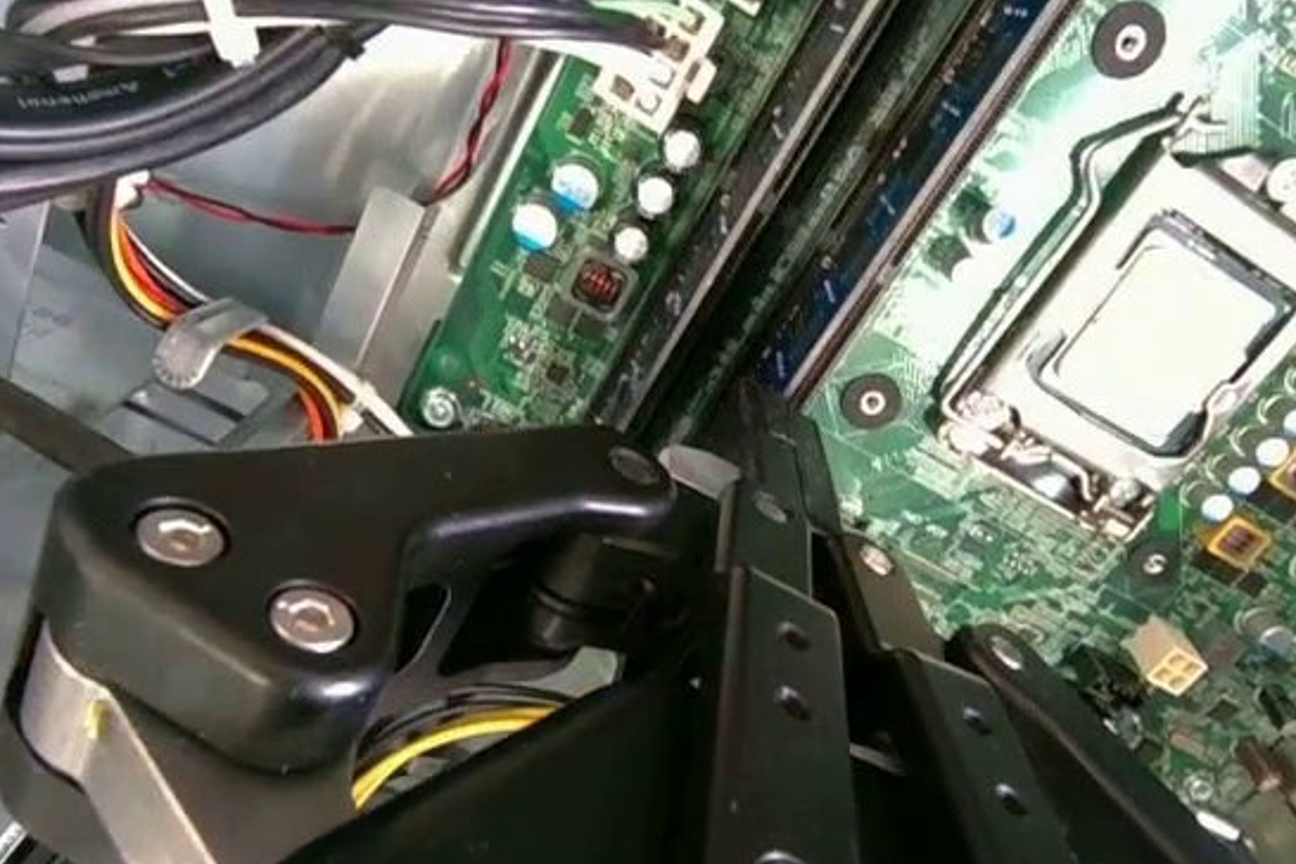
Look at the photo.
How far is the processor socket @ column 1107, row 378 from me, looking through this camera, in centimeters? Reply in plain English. Relative to the camera, the processor socket @ column 1107, row 378 sits at a depth of 17.8 cm.
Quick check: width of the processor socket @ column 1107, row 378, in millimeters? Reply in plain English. The processor socket @ column 1107, row 378 measures 66 mm across.
